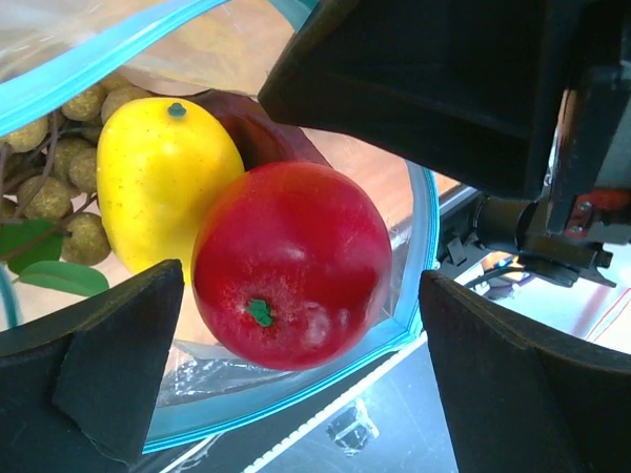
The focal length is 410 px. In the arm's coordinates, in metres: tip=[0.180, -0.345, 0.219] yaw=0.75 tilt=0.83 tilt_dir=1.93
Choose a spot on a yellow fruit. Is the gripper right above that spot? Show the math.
Yellow fruit: pixel (166, 160)
Spot straight below the gripper: (298, 275)
Error right in the picture ≈ -0.042 m
Error up in the picture ≈ 0.041 m
Picture right, in the arm's axes = (cos(yaw), sin(yaw)) = (cos(0.75), sin(0.75)) = (0.732, 0.682)
Picture up, in the arm's axes = (-sin(yaw), cos(yaw)) = (-0.682, 0.732)
Move = error right * picture right + error up * picture up = -0.042 * (0.732, 0.682) + 0.041 * (-0.682, 0.732) = (-0.059, 0.001) m
Goal = tip + move = (0.180, -0.345) + (-0.059, 0.001) = (0.121, -0.344) m
Distance to move = sqrt((-0.059)^2 + 0.001^2) = 0.059 m
Lined up (within 0.02 m)? 0.059 >= 0.02, so no
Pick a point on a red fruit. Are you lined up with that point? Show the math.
Red fruit: pixel (292, 256)
Spot straight below the gripper: (298, 275)
Error right in the picture ≈ -0.008 m
Error up in the picture ≈ 0.010 m
Picture right, in the arm's axes = (cos(yaw), sin(yaw)) = (cos(0.75), sin(0.75)) = (0.732, 0.682)
Picture up, in the arm's axes = (-sin(yaw), cos(yaw)) = (-0.682, 0.732)
Move = error right * picture right + error up * picture up = -0.008 * (0.732, 0.682) + 0.010 * (-0.682, 0.732) = (-0.013, 0.002) m
Goal = tip + move = (0.180, -0.345) + (-0.013, 0.002) = (0.167, -0.343) m
Distance to move = sqrt((-0.013)^2 + 0.002^2) = 0.013 m
Lined up (within 0.02 m)? 0.013 < 0.02, so yes
